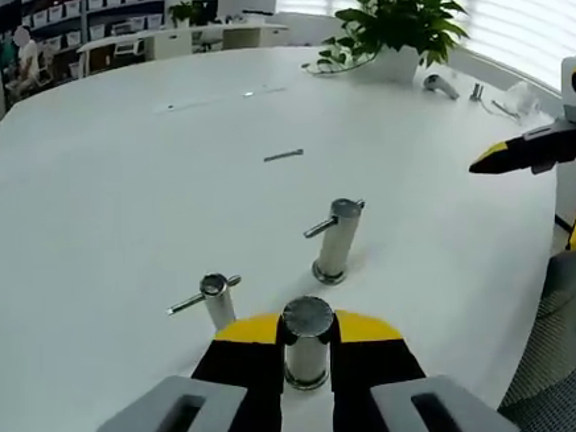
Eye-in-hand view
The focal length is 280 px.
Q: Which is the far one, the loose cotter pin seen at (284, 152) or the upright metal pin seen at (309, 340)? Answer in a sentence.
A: That's the loose cotter pin.
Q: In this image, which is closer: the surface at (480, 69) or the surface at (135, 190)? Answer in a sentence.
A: The nearer one is the surface at (135, 190).
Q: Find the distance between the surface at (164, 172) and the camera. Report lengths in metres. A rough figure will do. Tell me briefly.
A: 0.30 meters, roughly.
